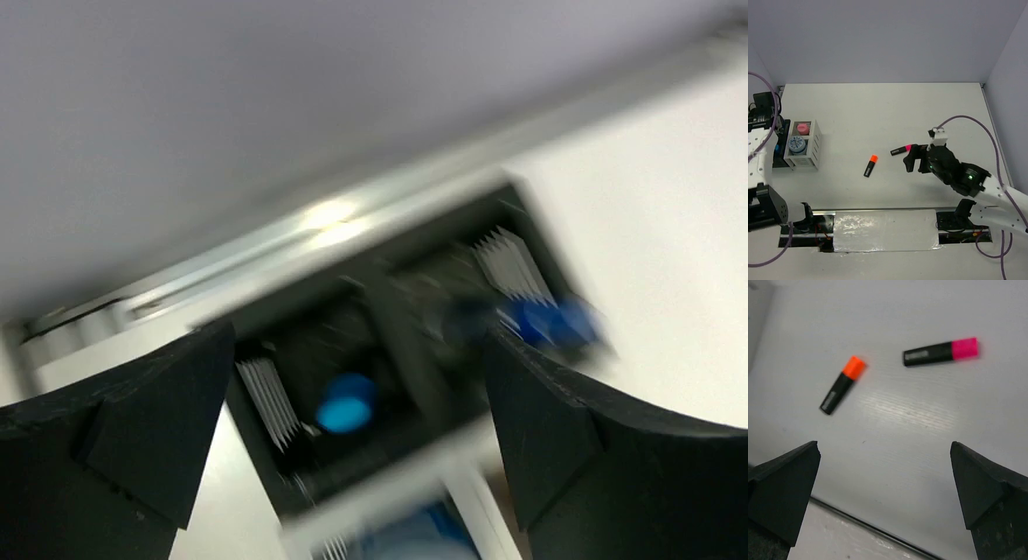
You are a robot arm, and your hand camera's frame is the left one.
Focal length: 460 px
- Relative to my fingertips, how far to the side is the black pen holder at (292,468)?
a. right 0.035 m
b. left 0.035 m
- b. left 0.035 m
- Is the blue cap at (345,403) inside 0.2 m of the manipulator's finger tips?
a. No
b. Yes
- b. Yes
